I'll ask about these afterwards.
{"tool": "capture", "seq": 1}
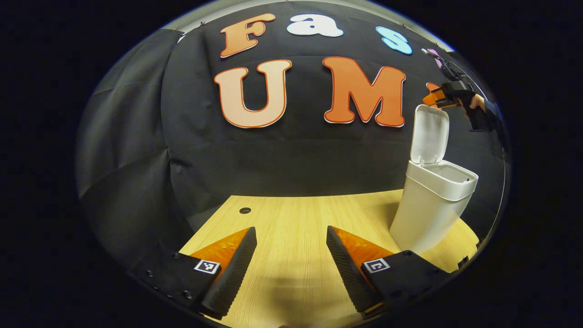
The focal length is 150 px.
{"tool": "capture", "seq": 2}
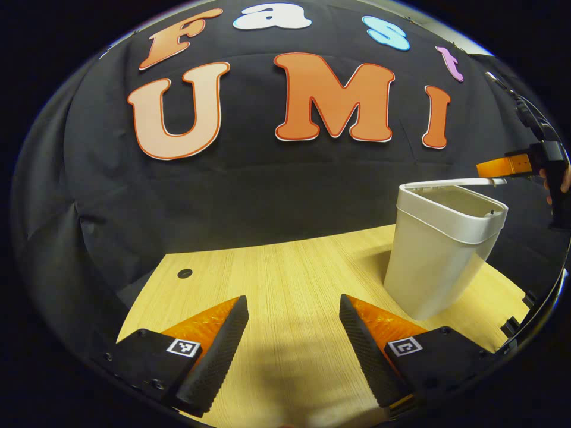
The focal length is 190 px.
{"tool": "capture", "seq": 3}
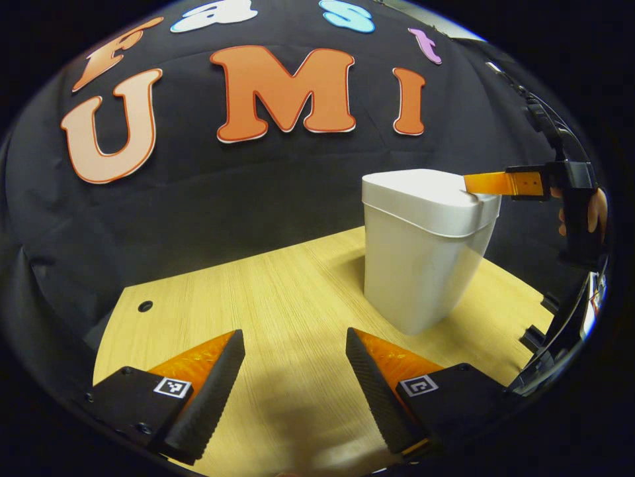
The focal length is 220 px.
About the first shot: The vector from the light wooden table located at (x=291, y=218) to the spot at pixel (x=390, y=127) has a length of 56.0 cm.
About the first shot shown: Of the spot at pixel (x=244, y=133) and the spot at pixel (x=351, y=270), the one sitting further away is the spot at pixel (x=244, y=133).
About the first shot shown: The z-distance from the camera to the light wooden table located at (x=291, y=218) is 51.0 cm.
